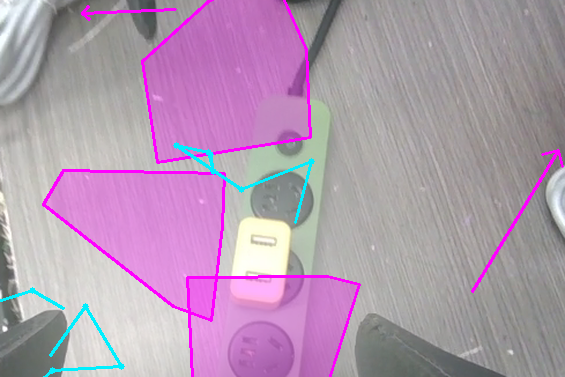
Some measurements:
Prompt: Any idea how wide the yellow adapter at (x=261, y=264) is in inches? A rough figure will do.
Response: 1

